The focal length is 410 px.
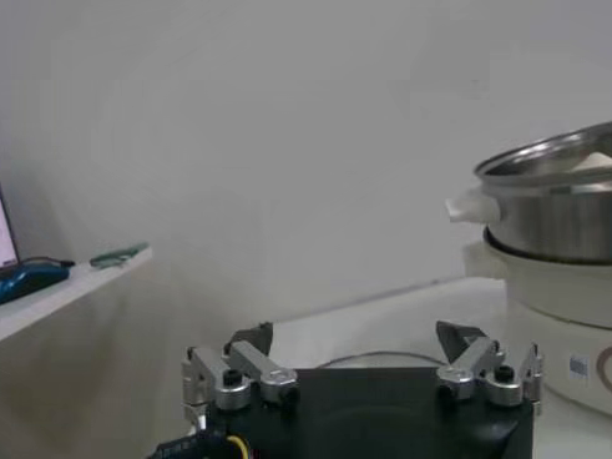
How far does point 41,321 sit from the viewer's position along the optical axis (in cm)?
89.0

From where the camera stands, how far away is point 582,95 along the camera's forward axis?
2.052ft

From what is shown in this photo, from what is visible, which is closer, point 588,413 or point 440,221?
point 588,413

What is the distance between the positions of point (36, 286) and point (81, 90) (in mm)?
388

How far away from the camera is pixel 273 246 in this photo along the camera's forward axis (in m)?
0.77

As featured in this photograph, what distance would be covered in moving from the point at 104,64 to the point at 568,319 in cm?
80.2

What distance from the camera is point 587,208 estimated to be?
28.5cm

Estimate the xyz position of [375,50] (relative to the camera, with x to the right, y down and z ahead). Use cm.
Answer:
(11.5, -29.2, 66.4)

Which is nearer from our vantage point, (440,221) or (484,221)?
(484,221)

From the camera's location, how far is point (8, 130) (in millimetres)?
804

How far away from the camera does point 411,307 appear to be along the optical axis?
0.67 m

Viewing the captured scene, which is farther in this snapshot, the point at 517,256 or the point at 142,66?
the point at 142,66

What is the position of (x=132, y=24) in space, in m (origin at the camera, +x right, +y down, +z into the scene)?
(-0.295, -0.351, 0.722)

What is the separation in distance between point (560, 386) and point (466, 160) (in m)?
0.42

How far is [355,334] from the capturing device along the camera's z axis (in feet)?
2.08

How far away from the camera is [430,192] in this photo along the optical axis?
70.0 centimetres

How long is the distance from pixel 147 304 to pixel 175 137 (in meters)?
0.34
